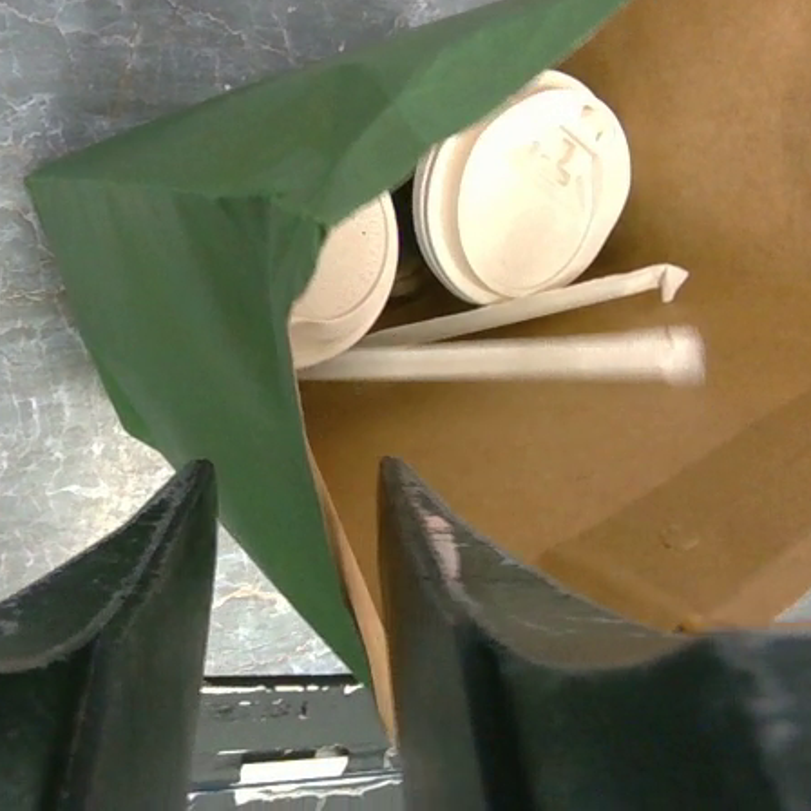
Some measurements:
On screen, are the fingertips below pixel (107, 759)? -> No.
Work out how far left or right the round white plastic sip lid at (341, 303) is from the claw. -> 15 millimetres to the right, more or less.
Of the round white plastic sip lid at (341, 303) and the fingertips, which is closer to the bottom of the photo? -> The fingertips are nearer the bottom of the photo than the round white plastic sip lid at (341, 303).
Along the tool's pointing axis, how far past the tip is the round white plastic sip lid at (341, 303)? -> Around 100 millimetres to go.
